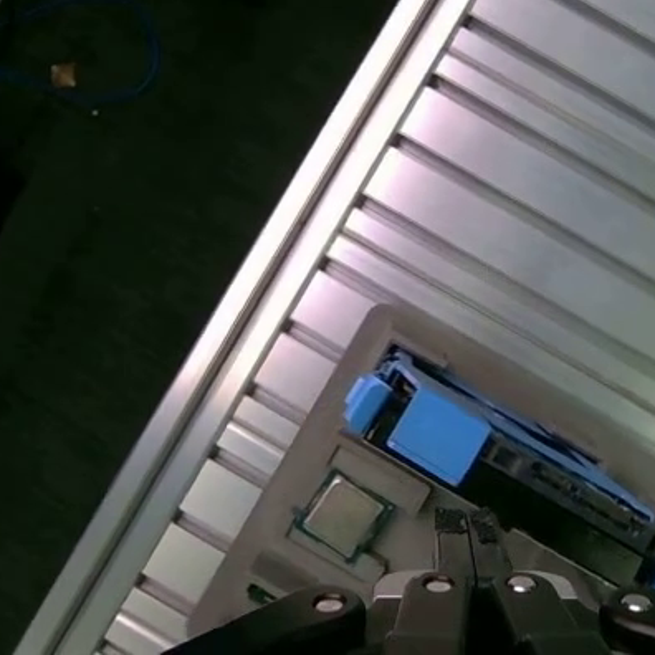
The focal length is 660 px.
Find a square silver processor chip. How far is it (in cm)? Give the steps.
Pixel: (343, 518)
Edge pixels: (316, 499), (371, 534)
Size in pixels = sqrt((371 - 316)^2 + (534 - 499)^2) = 65 px
Physical size: about 3.3 cm
Depth = focal length * physical size / size in pixels = 660 * 3.3 / 65 = 33.5 cm
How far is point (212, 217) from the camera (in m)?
1.158
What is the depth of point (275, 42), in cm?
117.9
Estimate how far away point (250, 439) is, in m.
0.356
